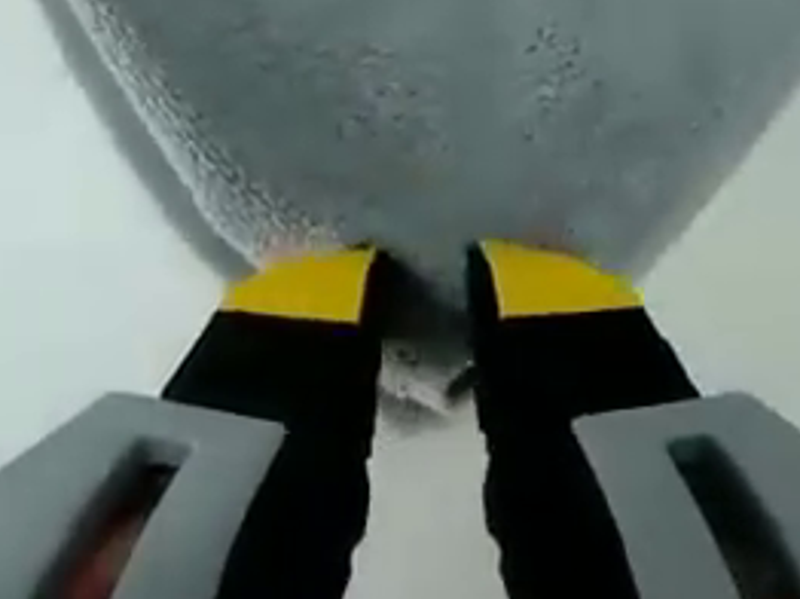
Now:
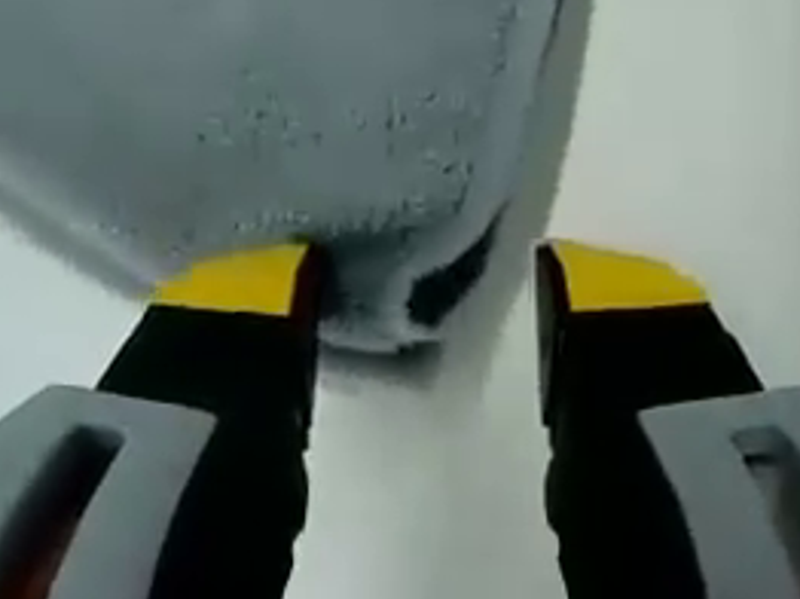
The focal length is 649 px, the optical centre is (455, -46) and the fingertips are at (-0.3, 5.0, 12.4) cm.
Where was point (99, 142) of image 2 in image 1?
[209, 37]
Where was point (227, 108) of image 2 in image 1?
[347, 60]
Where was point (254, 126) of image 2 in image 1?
[375, 102]
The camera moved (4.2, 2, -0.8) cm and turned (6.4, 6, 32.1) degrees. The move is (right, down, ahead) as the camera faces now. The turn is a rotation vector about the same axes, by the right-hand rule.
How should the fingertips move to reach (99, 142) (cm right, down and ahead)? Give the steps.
Match in image 1: (209, 37)
Lens distortion: too large to triangulate
Depth ≈ 13.3 cm
Right of the camera ≈ -8.5 cm
Down from the camera ≈ 4.5 cm
From the fingertips = (right, down, depth) - fingertips = (-8.5, 4.5, 13.3) - (-0.3, 5.0, 12.4) = (-8.2, -0.5, 0.9) cm
Would the fingertips close on that exact spot? no
